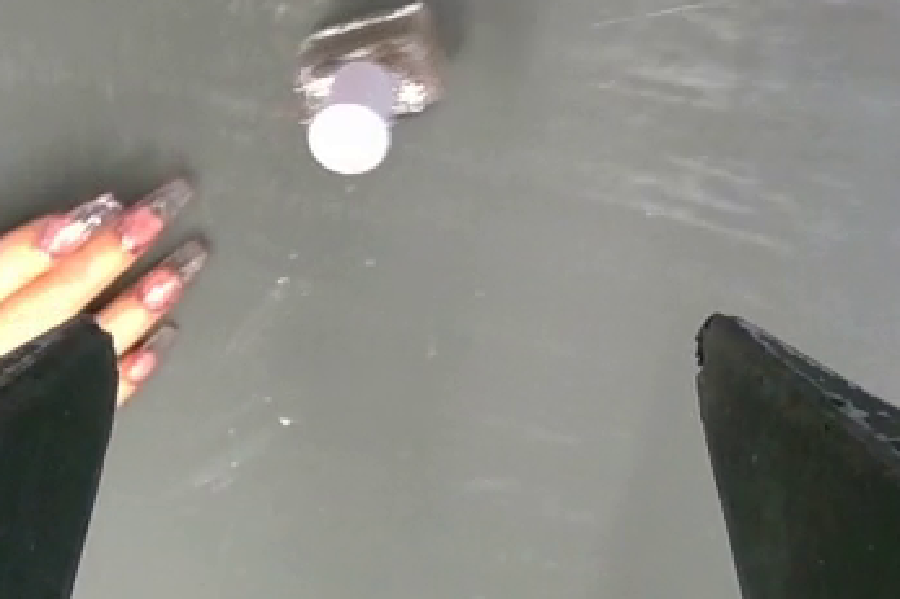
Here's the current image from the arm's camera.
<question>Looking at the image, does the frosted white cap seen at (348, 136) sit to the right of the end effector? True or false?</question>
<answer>False</answer>
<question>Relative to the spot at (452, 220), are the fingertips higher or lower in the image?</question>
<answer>Lower</answer>
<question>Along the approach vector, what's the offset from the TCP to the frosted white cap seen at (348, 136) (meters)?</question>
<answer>0.066 m</answer>
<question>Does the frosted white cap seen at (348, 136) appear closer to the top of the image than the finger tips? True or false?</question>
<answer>True</answer>
